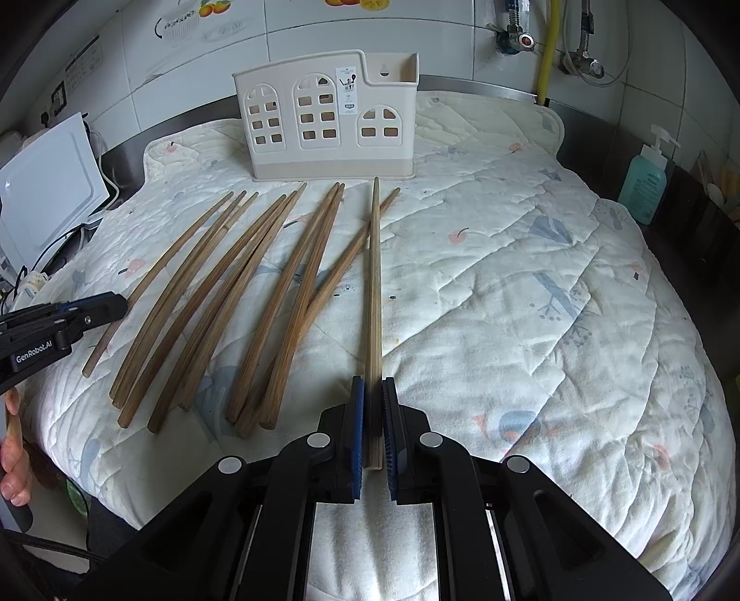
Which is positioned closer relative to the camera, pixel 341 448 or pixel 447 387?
pixel 341 448

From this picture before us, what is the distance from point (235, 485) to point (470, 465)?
2.45 inches

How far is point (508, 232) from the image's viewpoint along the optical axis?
8.08 inches

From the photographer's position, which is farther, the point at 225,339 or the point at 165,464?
the point at 225,339

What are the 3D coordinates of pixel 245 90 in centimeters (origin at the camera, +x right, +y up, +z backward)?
(-13.1, 23.8, -21.0)

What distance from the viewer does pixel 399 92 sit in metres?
0.21

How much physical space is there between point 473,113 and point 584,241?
28.6 centimetres

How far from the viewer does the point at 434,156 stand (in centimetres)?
32.9

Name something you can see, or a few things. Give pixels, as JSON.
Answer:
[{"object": "bench", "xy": [685, 259]}]

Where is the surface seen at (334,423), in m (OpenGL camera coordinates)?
(-0.012, -0.037, -0.091)

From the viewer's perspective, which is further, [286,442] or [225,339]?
[225,339]

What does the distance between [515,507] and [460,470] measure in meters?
0.02

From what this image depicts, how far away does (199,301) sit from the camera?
0.17 m

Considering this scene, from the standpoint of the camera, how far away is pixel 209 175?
0.34 m

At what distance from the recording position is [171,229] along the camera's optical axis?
24.1cm

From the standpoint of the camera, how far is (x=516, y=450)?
0.10 m

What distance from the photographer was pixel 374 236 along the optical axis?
0.638ft

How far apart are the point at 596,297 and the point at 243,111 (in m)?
0.37
